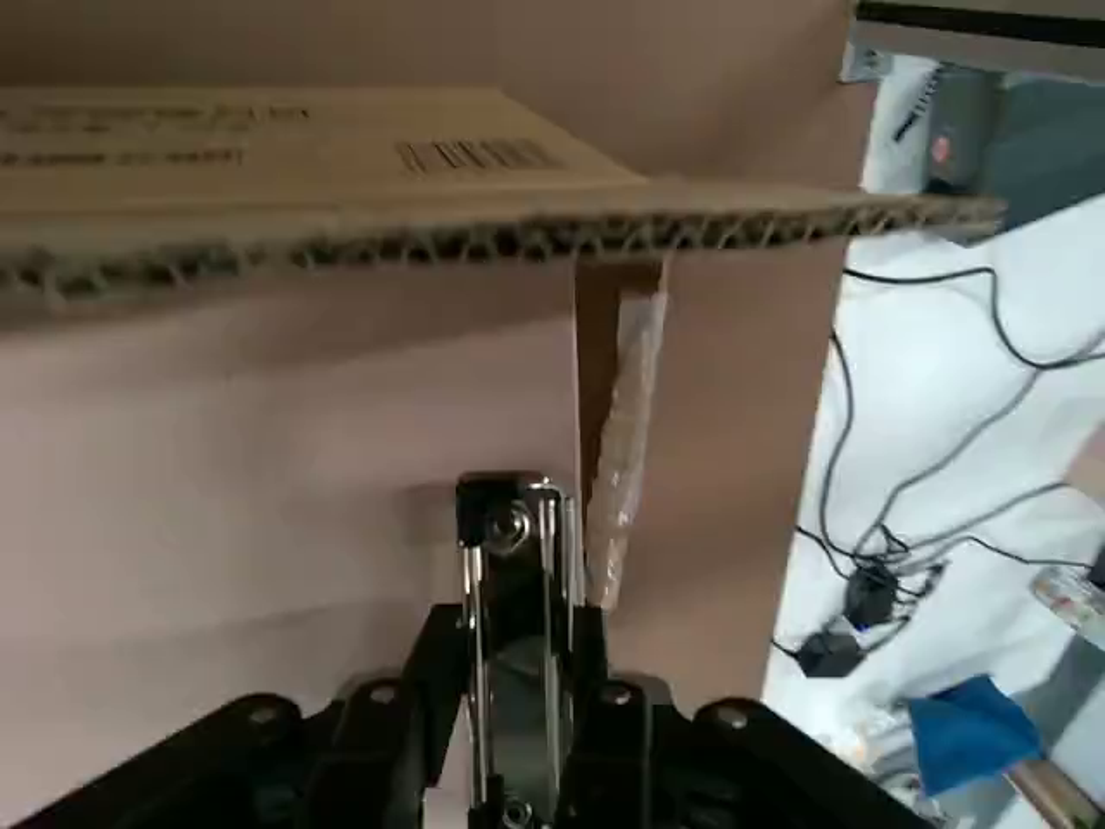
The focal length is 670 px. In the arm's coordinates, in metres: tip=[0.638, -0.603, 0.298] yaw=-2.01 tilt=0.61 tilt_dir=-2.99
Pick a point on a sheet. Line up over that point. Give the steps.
Sheet: pixel (261, 468)
Spot straight below the gripper: (520, 641)
Error right in the picture ≈ -0.049 m
Error up in the picture ≈ 0.030 m
Picture right, in the arm's axes = (cos(yaw), sin(yaw)) = (cos(-2.01), sin(-2.01)) = (-0.425, -0.905)
Picture up, in the arm's axes = (-sin(yaw), cos(yaw)) = (0.905, -0.425)
Move = error right × picture right + error up × picture up = -0.049 × (-0.425, -0.905) + 0.030 × (0.905, -0.425) = (0.048, 0.032) m
Goal = tip + move = (0.638, -0.603) + (0.048, 0.032) = (0.686, -0.571) m
Length of the move = √(0.048² + 0.032²) = 0.058 m
Lined up to begin with (within 0.02 m)? 0.058 ≥ 0.02, so no
